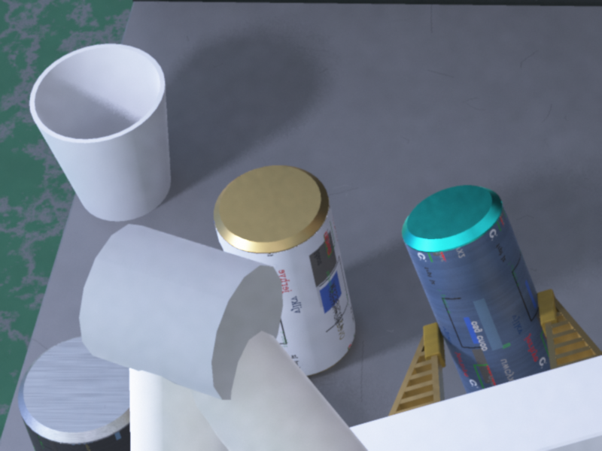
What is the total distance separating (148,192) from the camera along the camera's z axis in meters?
1.532

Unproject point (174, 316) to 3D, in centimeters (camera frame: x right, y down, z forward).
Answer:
(-4.7, 3.4, 91.1)

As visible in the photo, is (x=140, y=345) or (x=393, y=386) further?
(x=393, y=386)

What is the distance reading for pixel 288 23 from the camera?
1.643 metres

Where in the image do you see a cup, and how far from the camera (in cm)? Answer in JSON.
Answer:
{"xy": [101, 109], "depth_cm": 155.7}

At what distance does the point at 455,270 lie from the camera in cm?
120.9

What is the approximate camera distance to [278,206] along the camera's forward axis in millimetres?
1368

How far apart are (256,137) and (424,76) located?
117 mm

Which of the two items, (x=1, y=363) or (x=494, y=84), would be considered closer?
(x=494, y=84)

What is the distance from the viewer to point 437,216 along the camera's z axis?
1221 mm

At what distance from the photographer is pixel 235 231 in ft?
4.463

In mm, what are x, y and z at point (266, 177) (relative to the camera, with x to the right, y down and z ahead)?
(-20, -27, 1384)

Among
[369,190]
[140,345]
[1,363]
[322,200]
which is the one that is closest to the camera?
[140,345]

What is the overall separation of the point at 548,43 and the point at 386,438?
0.510m

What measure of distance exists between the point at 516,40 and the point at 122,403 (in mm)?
436

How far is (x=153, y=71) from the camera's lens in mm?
1513

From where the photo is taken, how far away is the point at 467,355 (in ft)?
4.076

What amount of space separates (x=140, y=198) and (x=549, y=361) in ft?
1.344
